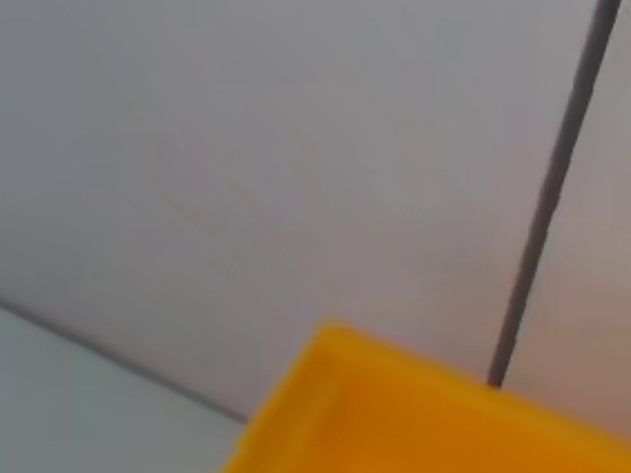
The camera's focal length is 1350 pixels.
ok so pixel column 72, row 63 and pixel column 603, row 70, which one is further away from the camera in this shot -> pixel column 72, row 63
Relative to the camera, is pixel column 134, row 393 farther off than pixel column 571, row 72? Reply YES or NO. -> YES
Compute the norm of the vector from pixel column 43, row 146 to pixel column 603, row 70. No need to be exact. -> 7 inches
need distance pixel column 134, row 393 to pixel column 72, row 63
No need to be exact. -> 5 inches
Can you tell how far pixel column 43, row 146 is from the camera? No need to be exact. -> 17 inches
